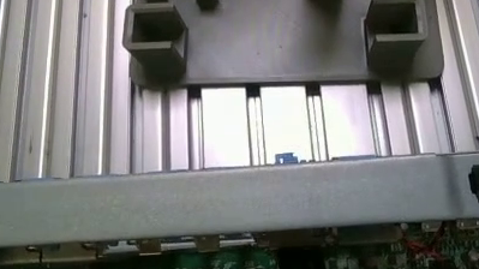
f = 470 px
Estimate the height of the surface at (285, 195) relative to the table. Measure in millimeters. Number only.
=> 174
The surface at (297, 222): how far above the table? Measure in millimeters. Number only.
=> 173
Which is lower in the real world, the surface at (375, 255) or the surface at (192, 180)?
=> surface at (375, 255)
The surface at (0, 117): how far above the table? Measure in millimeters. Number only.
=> 0
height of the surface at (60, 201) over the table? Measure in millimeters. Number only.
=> 173
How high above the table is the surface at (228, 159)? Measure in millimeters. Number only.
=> 0
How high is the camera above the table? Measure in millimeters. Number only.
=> 298
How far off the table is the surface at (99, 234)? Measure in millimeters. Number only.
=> 173
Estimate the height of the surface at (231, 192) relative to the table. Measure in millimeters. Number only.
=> 174
